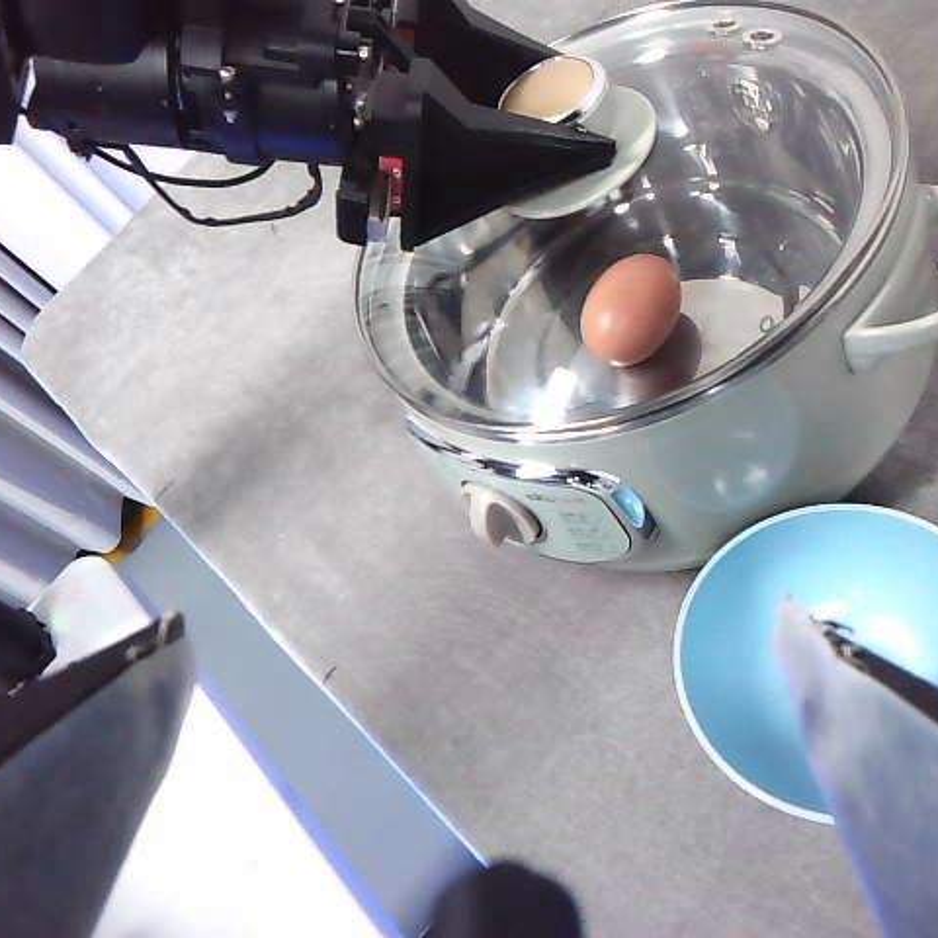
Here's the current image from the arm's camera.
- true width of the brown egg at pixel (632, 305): 2 inches
